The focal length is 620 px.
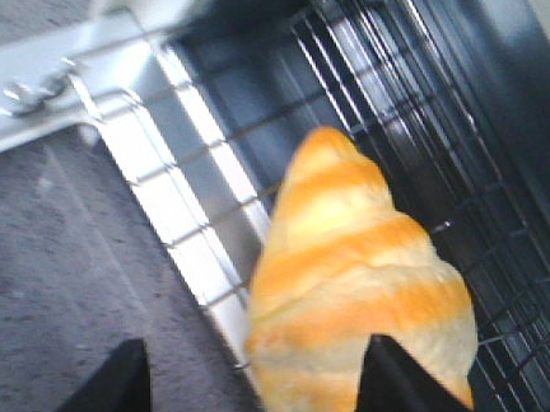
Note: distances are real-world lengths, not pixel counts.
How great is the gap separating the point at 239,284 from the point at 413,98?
13.9 centimetres

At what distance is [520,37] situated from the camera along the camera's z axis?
0.285 metres

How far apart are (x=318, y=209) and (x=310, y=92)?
10.8 cm

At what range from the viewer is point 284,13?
11.16 inches

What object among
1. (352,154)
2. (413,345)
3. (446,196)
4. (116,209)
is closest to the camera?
(413,345)

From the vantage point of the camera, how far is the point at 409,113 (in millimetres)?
314

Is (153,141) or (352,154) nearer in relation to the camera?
(352,154)

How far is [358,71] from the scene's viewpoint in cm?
30.5

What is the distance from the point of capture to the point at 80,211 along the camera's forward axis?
0.259 metres

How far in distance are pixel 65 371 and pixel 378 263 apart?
0.133m

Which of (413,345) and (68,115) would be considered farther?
(68,115)

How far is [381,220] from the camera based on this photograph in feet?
0.628

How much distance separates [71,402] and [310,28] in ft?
0.791

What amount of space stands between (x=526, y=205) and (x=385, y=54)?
106 mm

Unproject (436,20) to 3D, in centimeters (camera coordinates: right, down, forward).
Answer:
(7.8, -9.0, 30.7)

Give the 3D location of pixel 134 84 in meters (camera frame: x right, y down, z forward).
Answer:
(-0.055, -0.047, 0.244)

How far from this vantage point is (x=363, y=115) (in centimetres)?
30.4

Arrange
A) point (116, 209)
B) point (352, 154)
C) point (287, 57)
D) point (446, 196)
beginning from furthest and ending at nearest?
1. point (446, 196)
2. point (287, 57)
3. point (116, 209)
4. point (352, 154)

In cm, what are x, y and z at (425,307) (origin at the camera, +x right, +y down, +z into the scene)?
(4.3, 2.9, 17.7)

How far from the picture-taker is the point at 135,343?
110mm

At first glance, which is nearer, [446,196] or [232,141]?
[232,141]

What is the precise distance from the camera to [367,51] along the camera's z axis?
0.308 metres

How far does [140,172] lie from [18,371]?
8.7cm
